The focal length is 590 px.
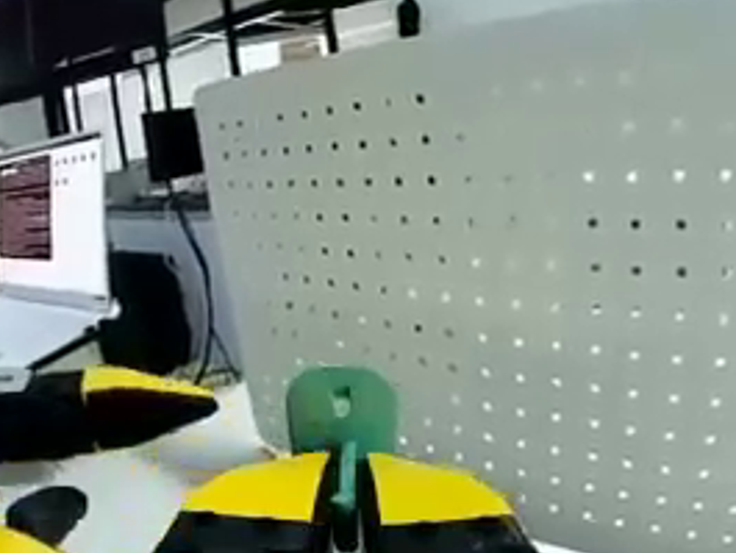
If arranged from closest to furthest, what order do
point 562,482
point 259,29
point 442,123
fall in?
1. point 442,123
2. point 562,482
3. point 259,29

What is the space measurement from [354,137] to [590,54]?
0.174 meters

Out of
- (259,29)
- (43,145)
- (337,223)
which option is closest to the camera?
(337,223)

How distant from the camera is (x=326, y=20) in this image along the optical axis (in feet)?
12.634

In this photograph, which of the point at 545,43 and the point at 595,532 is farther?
the point at 595,532

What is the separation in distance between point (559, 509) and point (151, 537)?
1.113ft

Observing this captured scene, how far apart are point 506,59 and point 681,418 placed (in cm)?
23.2

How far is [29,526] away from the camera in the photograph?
435 millimetres

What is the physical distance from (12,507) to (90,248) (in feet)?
1.276

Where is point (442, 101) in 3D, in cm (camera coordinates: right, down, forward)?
(4.6, -10.4, 34.0)

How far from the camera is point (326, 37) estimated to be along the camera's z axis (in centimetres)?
395.3

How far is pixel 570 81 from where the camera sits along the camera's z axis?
0.944ft

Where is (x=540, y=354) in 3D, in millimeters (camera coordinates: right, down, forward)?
(106, 50, 354)

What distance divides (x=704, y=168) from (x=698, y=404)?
135 mm

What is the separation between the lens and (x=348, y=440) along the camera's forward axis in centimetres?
12.9

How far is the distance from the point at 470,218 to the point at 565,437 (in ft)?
0.515

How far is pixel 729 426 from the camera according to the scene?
28.7cm

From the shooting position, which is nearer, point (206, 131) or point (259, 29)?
point (206, 131)

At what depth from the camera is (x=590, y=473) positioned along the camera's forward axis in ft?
1.169

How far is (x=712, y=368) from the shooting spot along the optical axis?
28.5 cm

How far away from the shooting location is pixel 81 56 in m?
0.594

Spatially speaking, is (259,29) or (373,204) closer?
(373,204)

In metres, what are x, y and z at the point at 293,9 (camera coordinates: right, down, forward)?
(-0.562, -2.010, 4.106)
